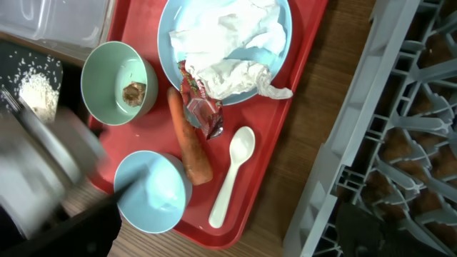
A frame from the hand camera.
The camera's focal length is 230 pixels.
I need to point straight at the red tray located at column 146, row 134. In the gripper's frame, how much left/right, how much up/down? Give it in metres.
0.129 metres to the left / 0.093 metres down
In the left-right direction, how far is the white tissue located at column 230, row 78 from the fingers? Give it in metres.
0.005 metres to the right
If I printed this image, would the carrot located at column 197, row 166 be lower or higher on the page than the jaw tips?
higher
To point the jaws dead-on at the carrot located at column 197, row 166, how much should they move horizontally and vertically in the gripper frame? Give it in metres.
0.040 metres to the left / 0.105 metres down
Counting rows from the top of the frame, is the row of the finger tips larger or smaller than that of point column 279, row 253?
smaller
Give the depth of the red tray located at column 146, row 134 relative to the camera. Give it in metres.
0.372 metres
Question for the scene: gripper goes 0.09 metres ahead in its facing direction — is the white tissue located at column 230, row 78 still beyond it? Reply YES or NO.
YES
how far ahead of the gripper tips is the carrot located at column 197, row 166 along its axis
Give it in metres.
0.189 metres
